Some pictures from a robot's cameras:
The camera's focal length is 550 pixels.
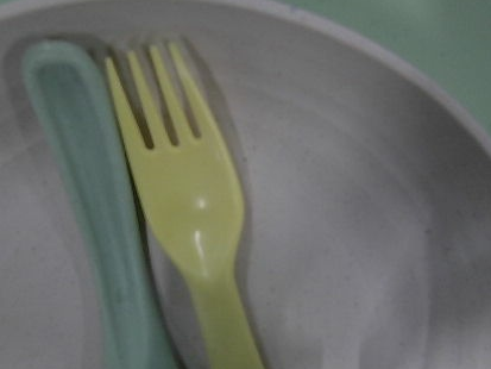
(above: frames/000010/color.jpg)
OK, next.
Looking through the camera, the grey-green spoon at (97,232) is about 137 millimeters away.
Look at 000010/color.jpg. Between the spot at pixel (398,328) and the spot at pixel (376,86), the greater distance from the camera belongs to the spot at pixel (398,328).
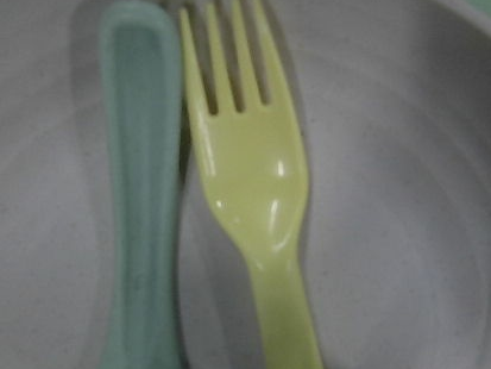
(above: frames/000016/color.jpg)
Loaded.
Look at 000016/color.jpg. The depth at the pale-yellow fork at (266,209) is 127 millimeters.
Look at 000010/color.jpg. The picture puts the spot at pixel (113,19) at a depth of 117 millimeters.
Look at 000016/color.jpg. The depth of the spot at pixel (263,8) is 118 millimeters.
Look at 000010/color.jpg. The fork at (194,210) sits 135 millimeters from the camera.
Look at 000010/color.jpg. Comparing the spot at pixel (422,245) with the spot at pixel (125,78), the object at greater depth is the spot at pixel (422,245).
